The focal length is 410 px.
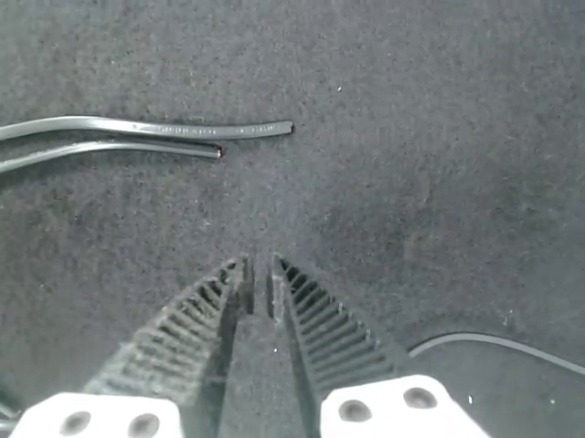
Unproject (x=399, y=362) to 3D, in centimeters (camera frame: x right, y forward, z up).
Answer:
(2.1, 8.7, -3.0)

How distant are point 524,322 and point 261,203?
11.1cm

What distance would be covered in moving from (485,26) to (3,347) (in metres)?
0.225

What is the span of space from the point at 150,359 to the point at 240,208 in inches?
3.10

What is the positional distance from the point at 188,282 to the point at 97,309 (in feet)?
0.124

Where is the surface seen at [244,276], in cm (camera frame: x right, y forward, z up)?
(-1.7, 12.3, -1.7)

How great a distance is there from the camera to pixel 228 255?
0.523ft

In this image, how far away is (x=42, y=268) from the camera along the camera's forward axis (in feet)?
0.530

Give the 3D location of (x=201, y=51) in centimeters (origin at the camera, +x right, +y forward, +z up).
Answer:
(-3.8, 15.5, 6.3)

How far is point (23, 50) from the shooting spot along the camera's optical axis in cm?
15.7

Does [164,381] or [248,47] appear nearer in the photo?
[164,381]

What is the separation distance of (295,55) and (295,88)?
0.041ft

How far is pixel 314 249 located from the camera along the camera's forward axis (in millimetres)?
159

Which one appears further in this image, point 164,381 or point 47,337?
point 47,337

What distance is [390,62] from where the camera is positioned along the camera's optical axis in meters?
0.154

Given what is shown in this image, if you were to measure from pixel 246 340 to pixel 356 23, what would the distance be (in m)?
0.128

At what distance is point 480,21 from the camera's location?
153 mm

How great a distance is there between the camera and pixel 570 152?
15.6cm

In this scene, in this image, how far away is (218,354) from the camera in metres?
0.096

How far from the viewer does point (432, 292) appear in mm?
159

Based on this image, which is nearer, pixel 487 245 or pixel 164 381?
pixel 164 381
